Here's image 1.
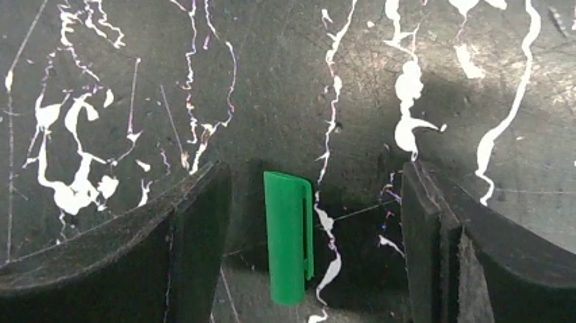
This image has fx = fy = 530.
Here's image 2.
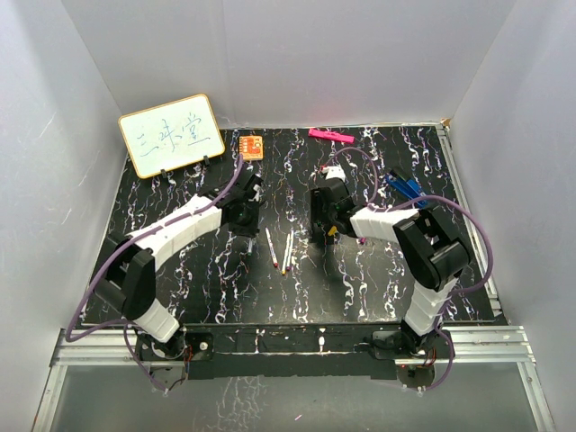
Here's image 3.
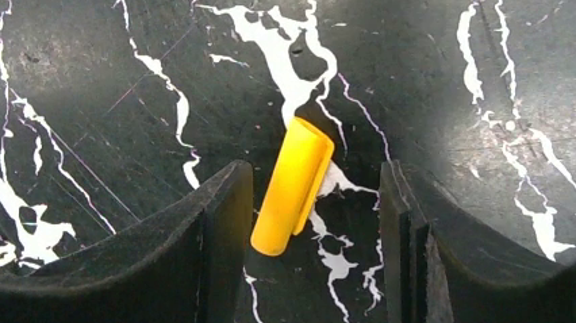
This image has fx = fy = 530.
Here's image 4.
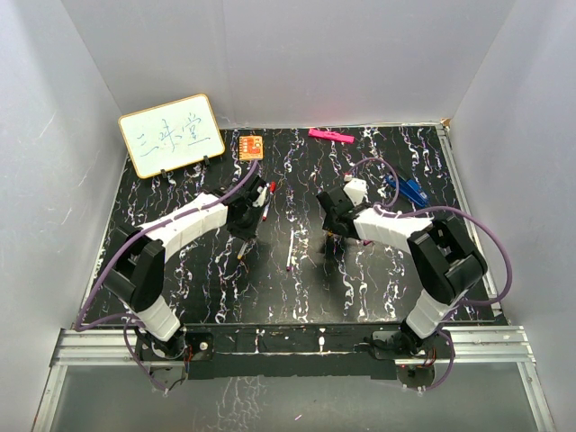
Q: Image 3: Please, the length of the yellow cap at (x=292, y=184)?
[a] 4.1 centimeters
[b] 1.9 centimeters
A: [a] 4.1 centimeters
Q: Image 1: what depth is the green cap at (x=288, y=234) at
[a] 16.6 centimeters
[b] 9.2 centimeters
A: [a] 16.6 centimeters
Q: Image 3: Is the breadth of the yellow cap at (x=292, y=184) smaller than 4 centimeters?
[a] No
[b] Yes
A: [b] Yes
